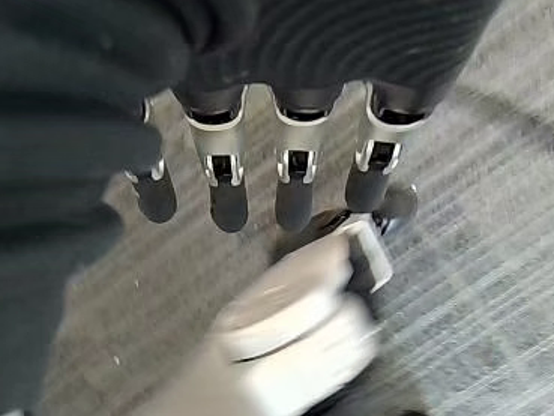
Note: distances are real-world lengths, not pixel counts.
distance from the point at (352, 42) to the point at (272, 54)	14 mm
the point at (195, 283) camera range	621 mm
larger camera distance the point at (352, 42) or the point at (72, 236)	The point at (352, 42)
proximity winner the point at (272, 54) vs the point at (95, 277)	The point at (272, 54)
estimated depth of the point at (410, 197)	637 mm
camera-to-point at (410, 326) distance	625 mm
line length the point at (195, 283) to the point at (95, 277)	140 mm
